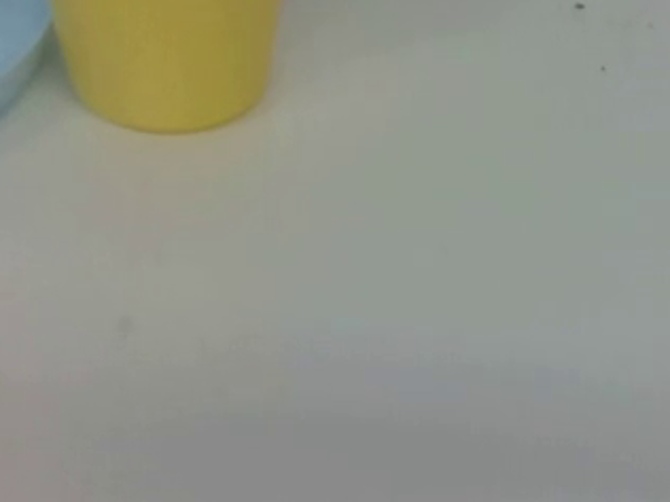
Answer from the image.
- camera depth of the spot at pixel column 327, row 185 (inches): 14.4
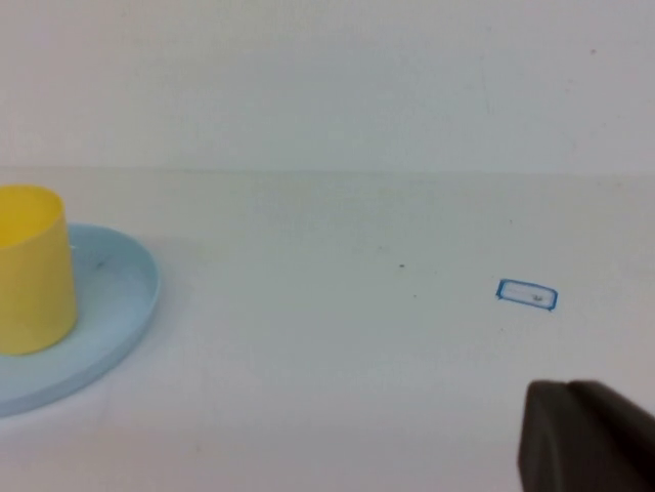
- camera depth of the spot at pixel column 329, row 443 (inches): 13.0
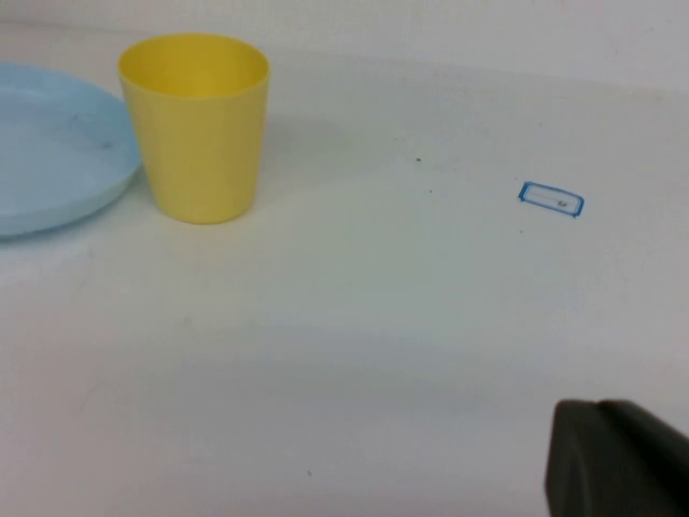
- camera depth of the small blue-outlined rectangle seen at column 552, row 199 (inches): 16.4
